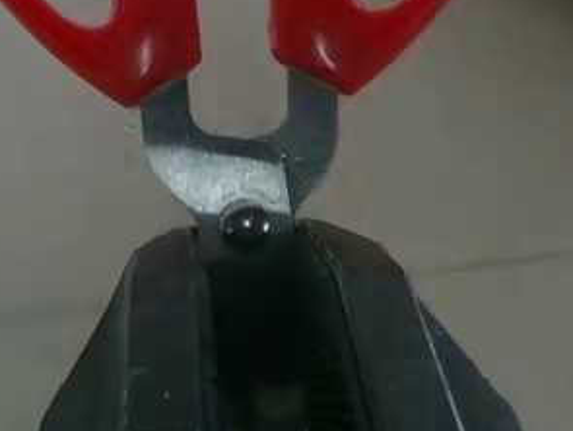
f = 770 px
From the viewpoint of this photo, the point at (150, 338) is 6.8 cm away.
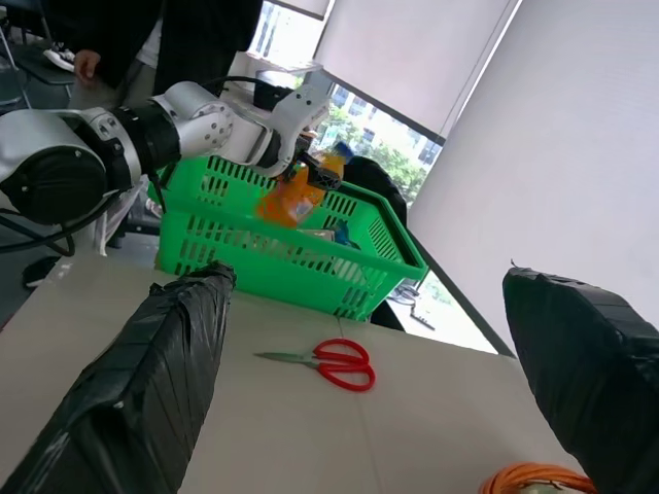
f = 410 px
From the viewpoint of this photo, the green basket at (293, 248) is 54.7 cm away.
